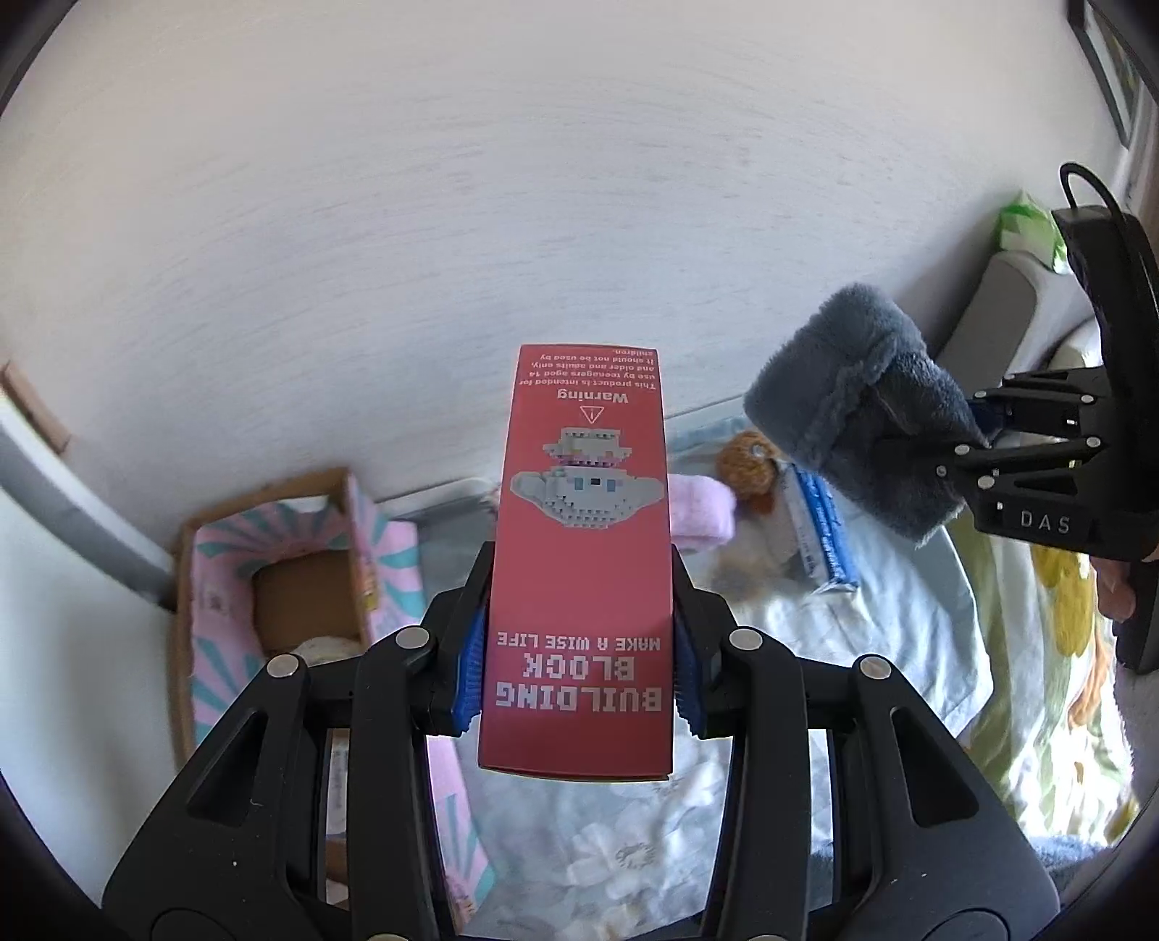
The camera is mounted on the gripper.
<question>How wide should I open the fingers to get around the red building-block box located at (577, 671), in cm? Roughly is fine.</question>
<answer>roughly 4 cm</answer>
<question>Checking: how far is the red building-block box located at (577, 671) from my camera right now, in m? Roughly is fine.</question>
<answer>Somewhere near 0.08 m.</answer>
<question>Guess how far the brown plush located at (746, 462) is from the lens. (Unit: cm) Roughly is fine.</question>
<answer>The camera is 44 cm from the brown plush located at (746, 462).</answer>
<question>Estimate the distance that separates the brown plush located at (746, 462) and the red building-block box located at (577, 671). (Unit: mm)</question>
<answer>Close to 400 mm.</answer>
